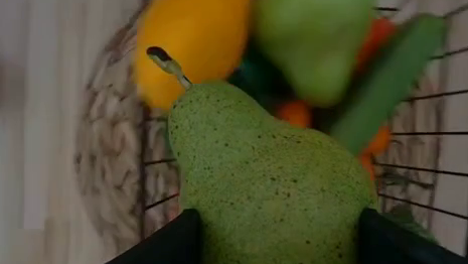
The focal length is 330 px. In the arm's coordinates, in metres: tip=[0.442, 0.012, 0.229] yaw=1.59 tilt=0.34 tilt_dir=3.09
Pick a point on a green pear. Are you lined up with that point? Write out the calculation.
Green pear: at (313, 18)
Where the gripper would land: (281, 228)
Gap right in the picture ≈ 0.027 m
Gap up in the picture ≈ 0.106 m
Picture right, in the arm's axes = (cos(yaw), sin(yaw)) = (cos(1.59), sin(1.59)) = (-0.019, 1.000)
Picture up, in the arm's axes = (-sin(yaw), cos(yaw)) = (-1.000, -0.019)
Move = gap right * picture right + gap up * picture up = 0.027 * (-0.019, 1.000) + 0.106 * (-1.000, -0.019) = (-0.107, 0.025) m
Goal = tip + move = (0.442, 0.012) + (-0.107, 0.025) = (0.335, 0.037) m
Distance to move = sqrt((-0.107)^2 + 0.025^2) = 0.110 m
Lined up (within 0.02 m)? 0.110 >= 0.02, so no
